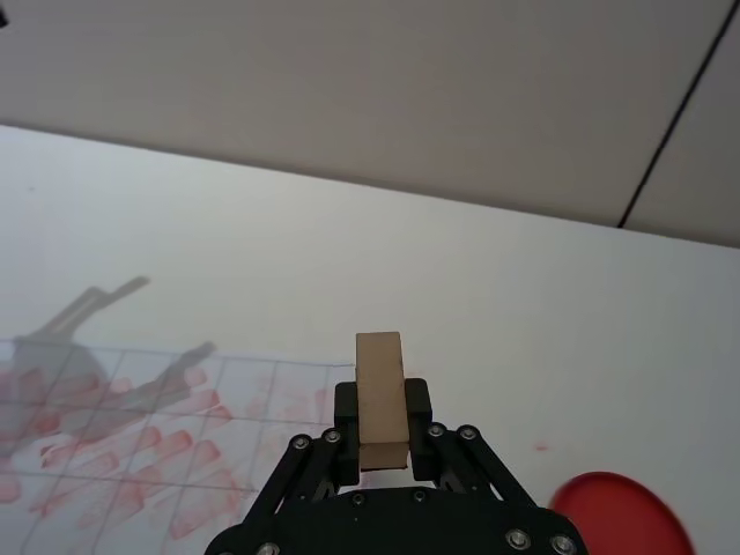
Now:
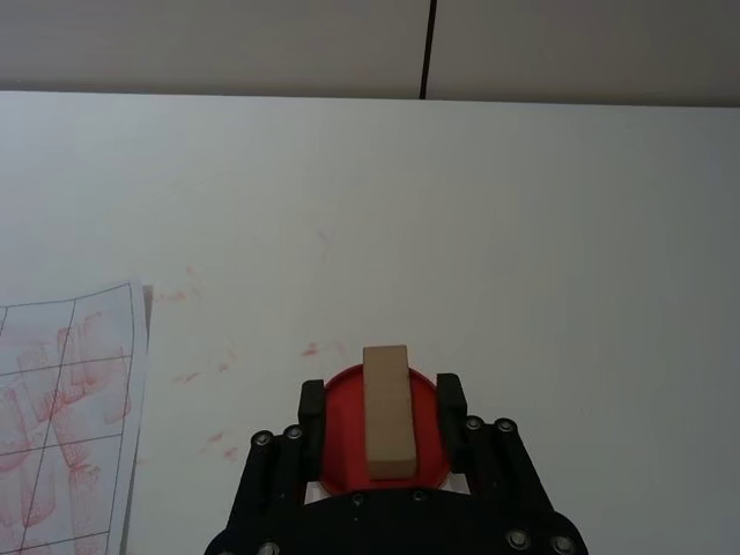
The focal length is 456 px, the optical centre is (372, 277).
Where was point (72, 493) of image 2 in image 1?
hidden
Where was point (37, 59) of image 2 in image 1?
[291, 149]
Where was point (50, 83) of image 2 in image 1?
[292, 167]
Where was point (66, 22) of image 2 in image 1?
[326, 127]
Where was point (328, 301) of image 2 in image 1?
[537, 411]
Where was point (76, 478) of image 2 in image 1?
hidden
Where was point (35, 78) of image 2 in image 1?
[282, 161]
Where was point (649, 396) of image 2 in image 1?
out of view
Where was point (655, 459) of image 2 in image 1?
out of view
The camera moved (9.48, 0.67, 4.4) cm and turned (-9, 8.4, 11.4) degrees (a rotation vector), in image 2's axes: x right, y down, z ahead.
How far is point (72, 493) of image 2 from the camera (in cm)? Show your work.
Match in image 1: hidden, so can't triangulate
Depth by eye ≈ 20.6 cm
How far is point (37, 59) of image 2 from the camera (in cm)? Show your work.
Match in image 1: (291, 149)
Lens distortion: small
Corrected for the turn = (291, 149) rotated by (9, -8.4, -11.4) degrees = (179, 88)
Disparity in x = 179 - 37 = 142 px
Pixels from centre = 179 - 372 = -193 px
Depth = (focal length * move right - pixels from centre * move ahead) / disparity = (456 * 9.48 - (-193) * 4.4) / 142 = (4322.88 - (-849.2)) / 142 = 5172.08 / 142 = 36.4 cm
